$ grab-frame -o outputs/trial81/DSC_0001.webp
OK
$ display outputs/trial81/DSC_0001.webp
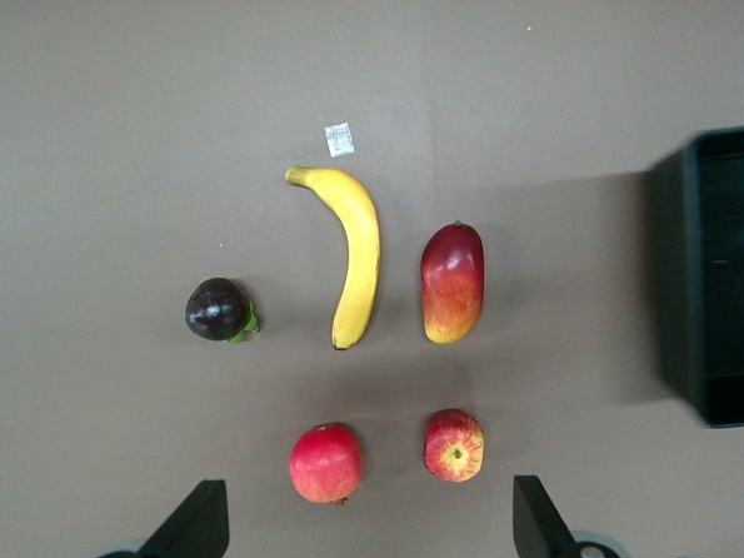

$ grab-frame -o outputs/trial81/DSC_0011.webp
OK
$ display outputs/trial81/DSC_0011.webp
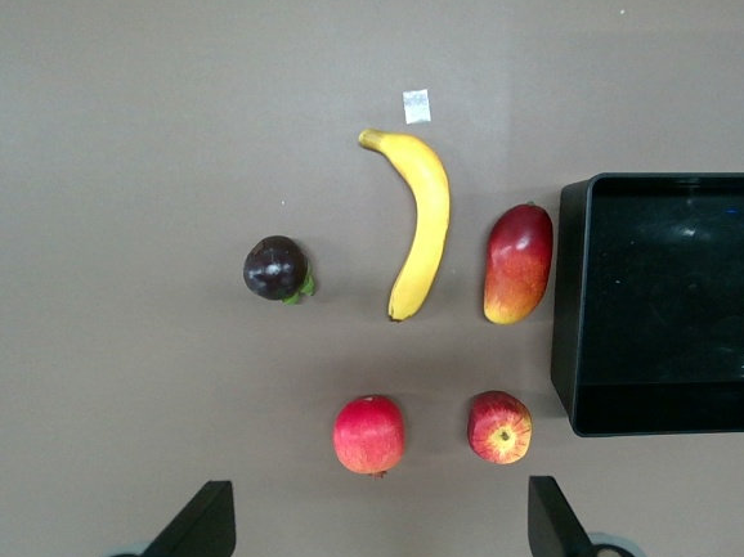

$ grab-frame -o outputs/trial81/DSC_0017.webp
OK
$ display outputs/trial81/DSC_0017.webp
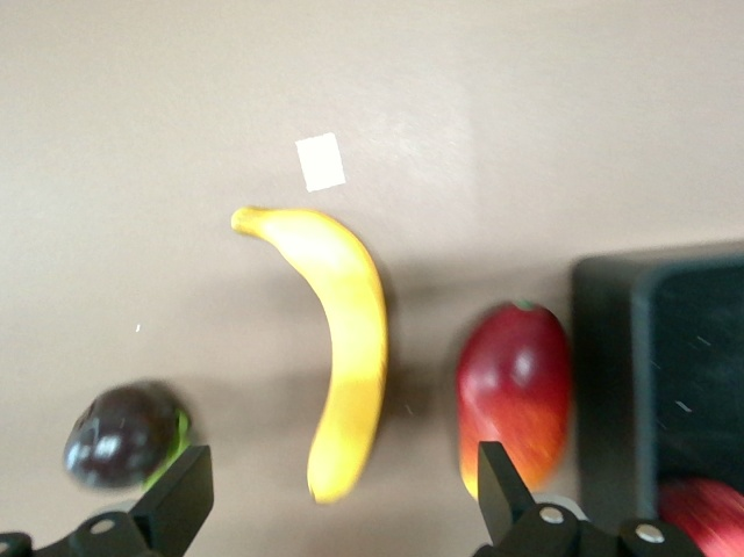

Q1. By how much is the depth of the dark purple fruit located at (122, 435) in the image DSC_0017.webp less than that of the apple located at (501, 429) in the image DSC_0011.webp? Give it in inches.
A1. 9.7 inches

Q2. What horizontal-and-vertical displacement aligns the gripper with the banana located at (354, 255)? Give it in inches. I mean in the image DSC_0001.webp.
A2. Left: 1.5 inches, up: 3.3 inches

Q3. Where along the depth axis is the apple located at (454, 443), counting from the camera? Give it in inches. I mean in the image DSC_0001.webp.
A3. Around 19.3 inches

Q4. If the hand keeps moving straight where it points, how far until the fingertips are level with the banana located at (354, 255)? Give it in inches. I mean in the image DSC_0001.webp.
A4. Around 12.6 inches

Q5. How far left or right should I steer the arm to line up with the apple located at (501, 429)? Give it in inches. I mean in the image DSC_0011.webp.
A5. Right: 3.8 inches

